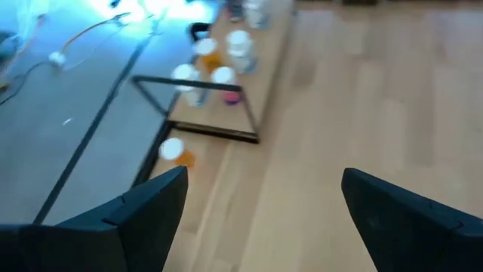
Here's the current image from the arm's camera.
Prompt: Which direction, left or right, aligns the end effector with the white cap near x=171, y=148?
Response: left

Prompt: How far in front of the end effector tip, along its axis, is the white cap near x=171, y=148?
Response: 0.33 meters

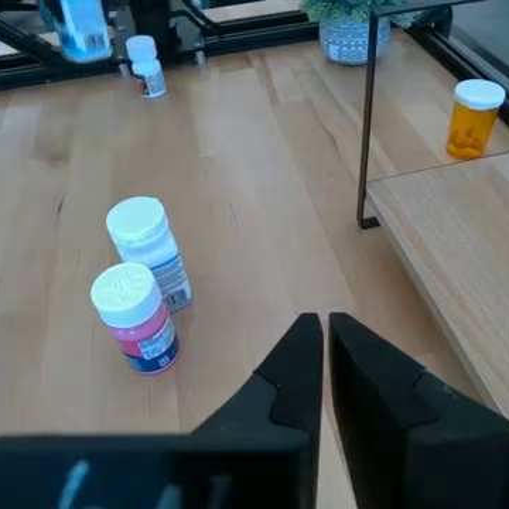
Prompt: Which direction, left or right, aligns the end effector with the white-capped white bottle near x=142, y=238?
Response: left

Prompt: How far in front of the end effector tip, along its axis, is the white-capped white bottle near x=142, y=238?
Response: 0.19 meters

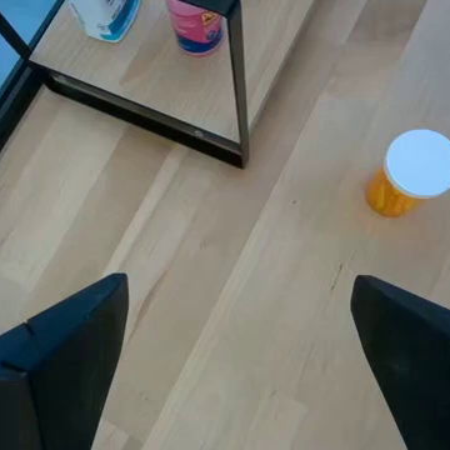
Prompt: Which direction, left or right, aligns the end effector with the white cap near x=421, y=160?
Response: right

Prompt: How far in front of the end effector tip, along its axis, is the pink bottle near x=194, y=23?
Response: 0.21 meters

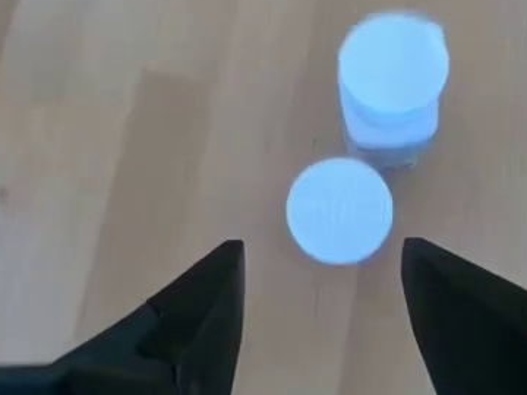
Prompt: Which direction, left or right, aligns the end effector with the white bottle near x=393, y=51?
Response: right

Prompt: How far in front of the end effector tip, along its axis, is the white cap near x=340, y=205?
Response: 0.06 meters

